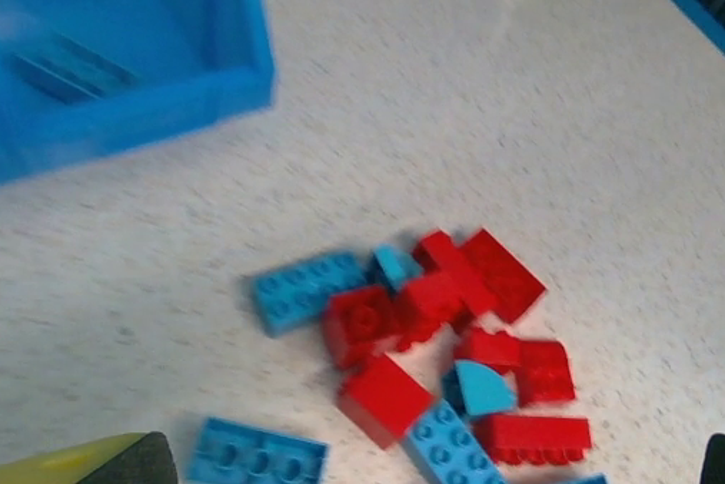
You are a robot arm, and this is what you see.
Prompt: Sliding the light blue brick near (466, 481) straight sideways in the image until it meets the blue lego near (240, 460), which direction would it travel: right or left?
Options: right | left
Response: left

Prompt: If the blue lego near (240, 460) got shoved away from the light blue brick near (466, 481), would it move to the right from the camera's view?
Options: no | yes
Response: no

